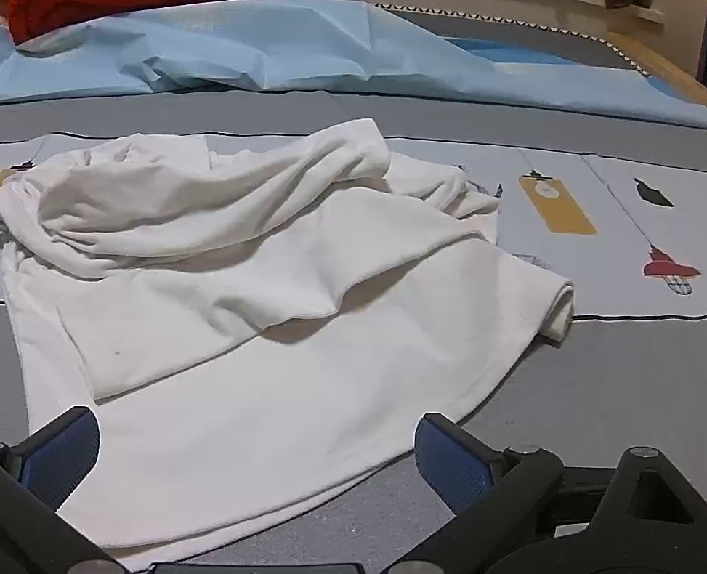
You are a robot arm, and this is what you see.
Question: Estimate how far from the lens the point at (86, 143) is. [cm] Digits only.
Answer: 60.9

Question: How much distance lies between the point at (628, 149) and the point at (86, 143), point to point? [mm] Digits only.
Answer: 760

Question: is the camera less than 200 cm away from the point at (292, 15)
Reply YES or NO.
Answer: YES.

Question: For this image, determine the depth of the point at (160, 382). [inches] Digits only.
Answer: 13.0

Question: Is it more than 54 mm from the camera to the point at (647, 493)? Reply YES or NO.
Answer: YES.

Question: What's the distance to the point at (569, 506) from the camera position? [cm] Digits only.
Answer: 8.6

